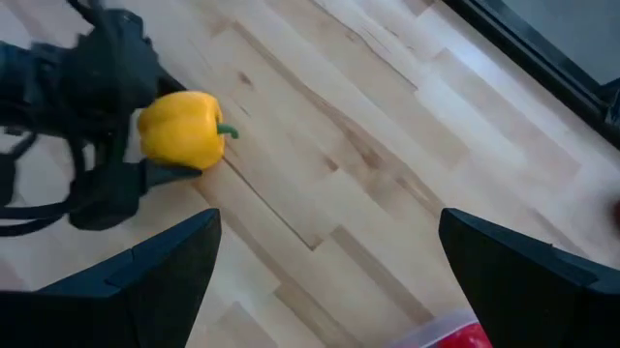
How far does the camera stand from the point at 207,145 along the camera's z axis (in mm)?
294

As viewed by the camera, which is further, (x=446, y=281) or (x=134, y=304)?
(x=446, y=281)

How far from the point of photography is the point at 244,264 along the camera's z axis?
328 mm

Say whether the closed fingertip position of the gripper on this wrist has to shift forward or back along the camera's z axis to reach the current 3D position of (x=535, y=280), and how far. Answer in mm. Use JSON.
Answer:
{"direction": "back", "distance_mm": 40}

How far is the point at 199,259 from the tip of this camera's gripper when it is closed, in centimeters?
4.6

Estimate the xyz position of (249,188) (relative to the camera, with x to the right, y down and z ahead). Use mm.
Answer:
(-63, 17, 347)

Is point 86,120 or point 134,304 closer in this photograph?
point 134,304

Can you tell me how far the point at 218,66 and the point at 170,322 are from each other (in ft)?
1.160

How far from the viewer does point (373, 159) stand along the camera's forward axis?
14.42 inches

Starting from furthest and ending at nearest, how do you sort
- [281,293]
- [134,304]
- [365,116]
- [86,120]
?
[365,116] > [281,293] > [86,120] > [134,304]

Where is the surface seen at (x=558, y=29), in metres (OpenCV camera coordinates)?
(0.337, -0.194, 0.419)

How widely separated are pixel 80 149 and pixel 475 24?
47.3cm

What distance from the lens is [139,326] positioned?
0.064 meters

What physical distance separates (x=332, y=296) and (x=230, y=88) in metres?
0.261

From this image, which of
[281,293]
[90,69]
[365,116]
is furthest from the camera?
[365,116]

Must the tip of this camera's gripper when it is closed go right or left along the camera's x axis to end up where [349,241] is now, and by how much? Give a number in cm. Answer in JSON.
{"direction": "right", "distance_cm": 3.5}

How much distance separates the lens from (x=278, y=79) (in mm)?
381

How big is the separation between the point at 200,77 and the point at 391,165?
0.815 ft

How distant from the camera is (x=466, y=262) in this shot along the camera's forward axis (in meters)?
0.093

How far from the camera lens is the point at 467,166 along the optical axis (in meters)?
0.373

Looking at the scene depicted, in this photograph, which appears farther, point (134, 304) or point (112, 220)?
point (112, 220)

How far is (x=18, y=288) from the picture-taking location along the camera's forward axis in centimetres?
30.6

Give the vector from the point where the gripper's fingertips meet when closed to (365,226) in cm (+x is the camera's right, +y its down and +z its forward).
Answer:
(5.4, 4.0, 23.7)

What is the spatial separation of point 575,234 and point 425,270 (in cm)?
18.9

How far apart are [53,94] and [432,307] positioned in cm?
38.1

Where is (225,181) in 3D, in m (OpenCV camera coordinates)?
(-0.090, 0.008, 0.347)

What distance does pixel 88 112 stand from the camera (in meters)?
0.228
